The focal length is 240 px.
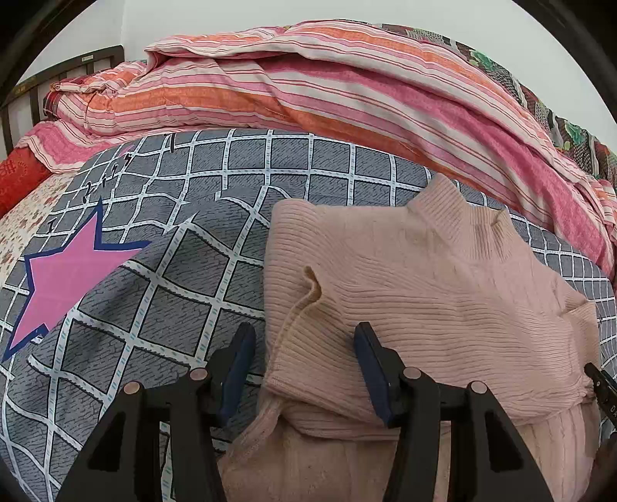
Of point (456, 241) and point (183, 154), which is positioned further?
point (183, 154)

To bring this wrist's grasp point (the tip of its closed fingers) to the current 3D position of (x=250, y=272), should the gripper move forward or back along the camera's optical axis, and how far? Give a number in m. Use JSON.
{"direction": "forward", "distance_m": 0.021}

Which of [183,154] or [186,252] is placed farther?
[183,154]

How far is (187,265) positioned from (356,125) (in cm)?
23.7

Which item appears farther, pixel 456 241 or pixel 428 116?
pixel 428 116

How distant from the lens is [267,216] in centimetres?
18.5

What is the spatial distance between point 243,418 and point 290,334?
4.6 cm

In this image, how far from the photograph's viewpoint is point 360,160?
8.34 inches

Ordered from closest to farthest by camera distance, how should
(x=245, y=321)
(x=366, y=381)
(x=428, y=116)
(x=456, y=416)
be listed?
(x=456, y=416), (x=366, y=381), (x=245, y=321), (x=428, y=116)

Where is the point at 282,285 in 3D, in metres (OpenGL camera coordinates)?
(-0.012, -0.009, -0.121)

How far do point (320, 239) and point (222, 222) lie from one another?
0.225 feet

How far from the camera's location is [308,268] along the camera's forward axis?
0.396ft

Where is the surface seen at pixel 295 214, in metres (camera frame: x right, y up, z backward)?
(-0.006, 0.033, -0.144)

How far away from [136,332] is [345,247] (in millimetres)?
141

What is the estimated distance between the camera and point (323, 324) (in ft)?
0.354

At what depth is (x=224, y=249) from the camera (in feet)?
0.506

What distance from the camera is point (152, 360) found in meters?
0.098

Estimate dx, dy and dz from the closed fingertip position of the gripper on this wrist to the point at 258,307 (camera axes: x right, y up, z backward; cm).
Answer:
(-2.7, 1.2, -0.4)

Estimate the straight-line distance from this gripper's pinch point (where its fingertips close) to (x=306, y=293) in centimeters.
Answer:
2.6

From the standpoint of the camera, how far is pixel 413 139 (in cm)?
23.0

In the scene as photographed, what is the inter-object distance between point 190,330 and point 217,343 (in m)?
0.017

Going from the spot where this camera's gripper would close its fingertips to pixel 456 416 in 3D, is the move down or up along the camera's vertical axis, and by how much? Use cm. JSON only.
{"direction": "down", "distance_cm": 1.9}

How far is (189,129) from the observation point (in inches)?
11.66

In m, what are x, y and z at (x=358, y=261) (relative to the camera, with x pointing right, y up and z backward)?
(0.035, 0.004, -0.151)

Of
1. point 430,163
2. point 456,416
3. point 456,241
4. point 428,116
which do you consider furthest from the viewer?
point 430,163

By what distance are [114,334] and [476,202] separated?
1.128 ft

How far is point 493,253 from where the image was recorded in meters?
0.180
